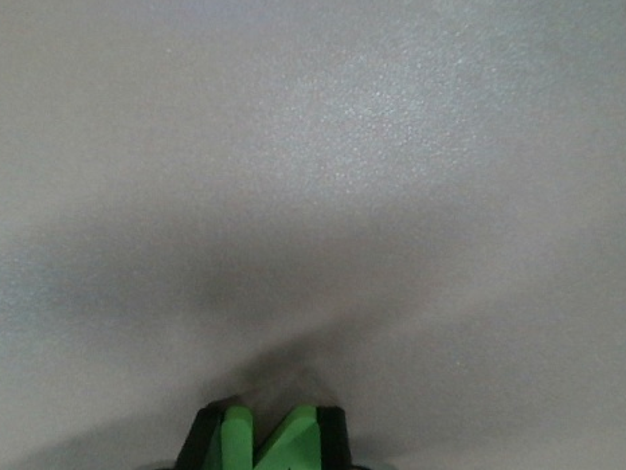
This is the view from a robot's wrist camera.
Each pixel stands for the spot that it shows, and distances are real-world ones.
Question: Length of the straight line joining point (583, 156) and point (332, 106)? A rough figure will do.
Answer: Approximately 73 mm.

Question: Please report the distance between the lens and the bright green letter near (265, 463). A rough figure will do.
Answer: Approximately 148 mm.

Question: What's the distance to point (223, 93) from the camera position? A rough figure will do.
Answer: Approximately 148 mm.

Question: Determine the distance from the bright green letter near (265, 463) to point (312, 183). A rough figure will do.
Answer: Approximately 82 mm.

Question: What distance is point (597, 73) from the camera at? A rough figure will do.
Answer: Approximately 147 mm.

Question: Camera-to-point (231, 433) range? A rough figure will do.
Answer: Approximately 148 mm.

